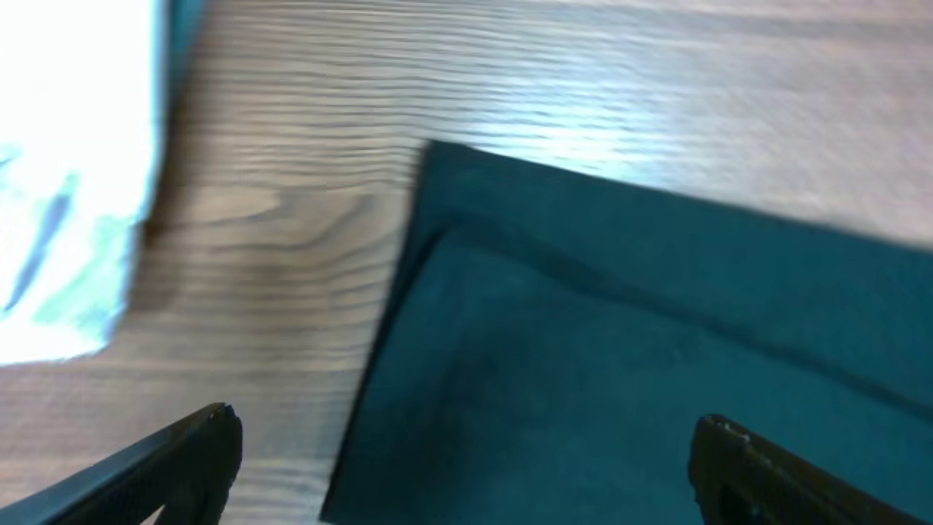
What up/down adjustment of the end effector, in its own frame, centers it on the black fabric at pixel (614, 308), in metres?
0.044m down.
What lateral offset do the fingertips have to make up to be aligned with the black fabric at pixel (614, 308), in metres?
0.069m to the right.
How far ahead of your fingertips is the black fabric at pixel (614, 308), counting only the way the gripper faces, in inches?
4.7in.
